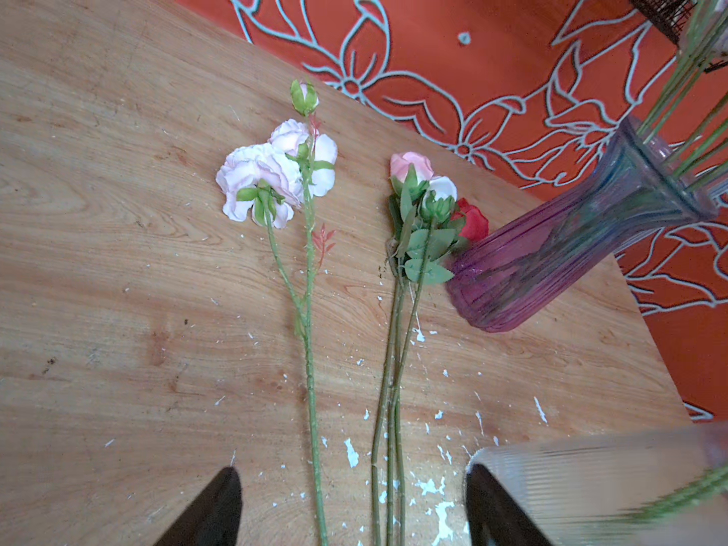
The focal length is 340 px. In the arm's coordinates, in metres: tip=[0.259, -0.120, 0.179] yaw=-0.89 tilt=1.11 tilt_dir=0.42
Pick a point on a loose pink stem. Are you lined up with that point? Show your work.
Loose pink stem: pixel (309, 365)
Spot straight below the gripper: (229, 510)
Offset right in the picture ≈ 0.041 m
Offset up in the picture ≈ 0.093 m
Picture right, in the arm's axes = (cos(yaw), sin(yaw)) = (cos(-0.89), sin(-0.89)) = (0.629, -0.777)
Picture up, in the arm's axes = (-sin(yaw), cos(yaw)) = (0.777, 0.629)
Move = offset right · picture right + offset up · picture up = 0.041 · (0.629, -0.777) + 0.093 · (0.777, 0.629) = (0.098, 0.027) m
New position = tip + move = (0.259, -0.120) + (0.098, 0.027) = (0.357, -0.093) m
Distance to move = √(0.098² + 0.027²) = 0.102 m
Lined up (within 0.02 m)? 0.102 ≥ 0.02, so no
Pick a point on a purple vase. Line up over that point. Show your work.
Purple vase: pixel (565, 250)
Spot straight below the gripper: (229, 510)
Offset right in the picture ≈ 0.247 m
Offset up in the picture ≈ 0.192 m
Picture right, in the arm's axes = (cos(yaw), sin(yaw)) = (cos(-0.89), sin(-0.89)) = (0.629, -0.777)
Picture up, in the arm's axes = (-sin(yaw), cos(yaw)) = (0.777, 0.629)
Move = offset right · picture right + offset up · picture up = 0.247 · (0.629, -0.777) + 0.192 · (0.777, 0.629) = (0.305, -0.071) m
New position = tip + move = (0.259, -0.120) + (0.305, -0.071) = (0.564, -0.191) m
Distance to move = √(0.305² + (-0.071)²) = 0.313 m
Lined up before the move (within 0.02 m)? 0.313 ≥ 0.02, so no
